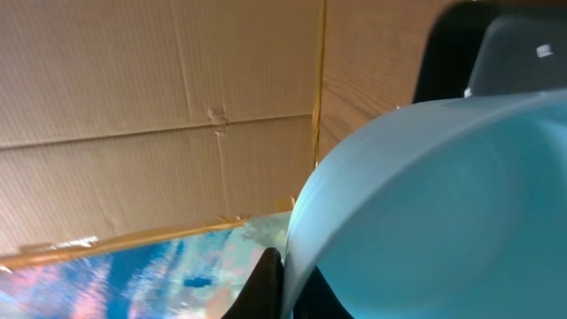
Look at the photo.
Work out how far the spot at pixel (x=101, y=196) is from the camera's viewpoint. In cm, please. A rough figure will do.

Approx. 47 centimetres.

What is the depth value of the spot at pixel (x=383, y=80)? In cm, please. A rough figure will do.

Approx. 33 centimetres.

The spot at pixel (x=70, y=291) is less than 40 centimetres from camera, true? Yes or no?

No.

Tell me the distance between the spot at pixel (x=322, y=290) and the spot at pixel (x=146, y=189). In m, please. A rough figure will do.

Approx. 0.49 metres.

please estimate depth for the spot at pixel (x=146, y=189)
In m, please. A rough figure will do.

Approx. 0.49 metres.

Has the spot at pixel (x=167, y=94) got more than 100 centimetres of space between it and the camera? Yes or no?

No.

